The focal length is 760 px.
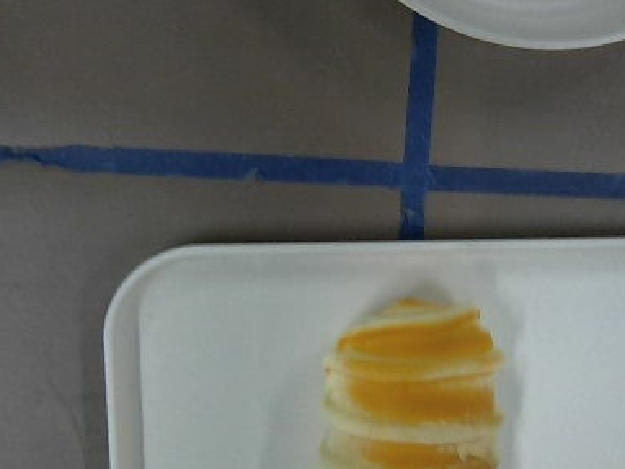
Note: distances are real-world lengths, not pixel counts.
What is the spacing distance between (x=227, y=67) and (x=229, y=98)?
0.037 ft

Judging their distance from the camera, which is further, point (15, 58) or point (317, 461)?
point (317, 461)

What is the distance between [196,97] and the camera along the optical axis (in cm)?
28.2

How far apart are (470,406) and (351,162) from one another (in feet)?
0.326

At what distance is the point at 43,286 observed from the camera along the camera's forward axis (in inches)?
11.28

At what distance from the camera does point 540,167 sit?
0.292 meters

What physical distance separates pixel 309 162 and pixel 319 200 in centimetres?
1.5

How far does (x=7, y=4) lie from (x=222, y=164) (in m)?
0.093

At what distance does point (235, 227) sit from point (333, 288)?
44 millimetres

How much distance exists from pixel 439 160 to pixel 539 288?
0.211ft

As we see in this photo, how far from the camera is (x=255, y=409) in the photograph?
0.967ft

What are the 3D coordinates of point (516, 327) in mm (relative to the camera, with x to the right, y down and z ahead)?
(81, 37, 297)

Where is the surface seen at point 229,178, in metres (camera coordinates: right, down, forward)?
(-0.031, -0.021, 0.286)

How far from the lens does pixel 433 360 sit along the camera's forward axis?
26.1 cm

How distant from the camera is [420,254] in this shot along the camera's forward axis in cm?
29.0

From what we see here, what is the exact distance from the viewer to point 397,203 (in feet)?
0.953

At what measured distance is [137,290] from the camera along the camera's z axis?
282 mm

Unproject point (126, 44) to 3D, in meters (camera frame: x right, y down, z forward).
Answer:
(-0.067, -0.068, 0.278)

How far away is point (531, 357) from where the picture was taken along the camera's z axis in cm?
29.8

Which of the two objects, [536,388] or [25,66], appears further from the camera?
[536,388]
